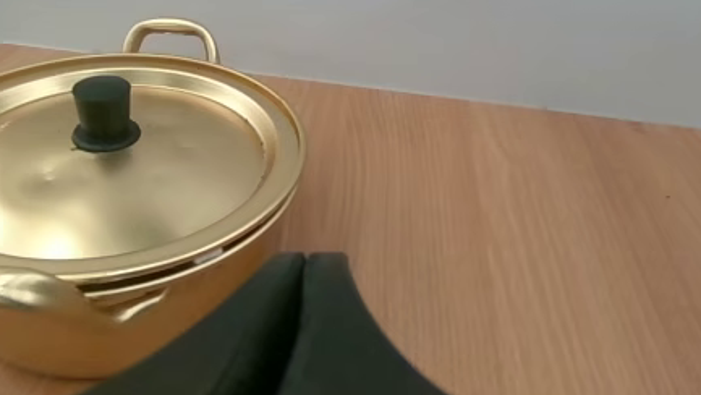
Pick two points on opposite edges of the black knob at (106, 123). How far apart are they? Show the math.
True size ≈ 3.1 cm
Endpoints: (106, 75), (106, 151)
Apparent size = 151 − 75 = 76 px
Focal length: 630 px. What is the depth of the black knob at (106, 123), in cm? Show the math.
Depth = focal length × true size / apparent size = 630 × 3.1 / 76 = 25.7 cm
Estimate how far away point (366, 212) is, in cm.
36.5
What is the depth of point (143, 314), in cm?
21.7
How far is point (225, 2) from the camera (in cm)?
47.3
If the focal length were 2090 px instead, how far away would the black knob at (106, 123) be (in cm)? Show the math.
Depth = focal length × true size / apparent size = 2090 × 3.1 / 76 = 85.2 cm
